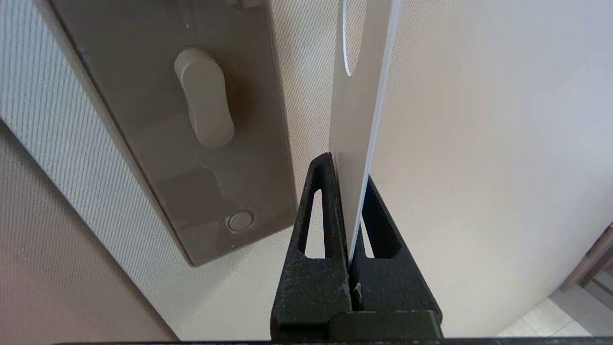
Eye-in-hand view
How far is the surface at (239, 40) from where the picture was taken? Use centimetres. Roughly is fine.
12 centimetres or so.
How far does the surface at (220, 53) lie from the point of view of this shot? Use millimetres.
The depth is 124 millimetres.
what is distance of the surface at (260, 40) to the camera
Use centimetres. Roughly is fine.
I'd estimate 13 centimetres.
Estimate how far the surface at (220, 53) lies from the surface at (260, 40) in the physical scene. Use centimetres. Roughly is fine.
2 centimetres or so.
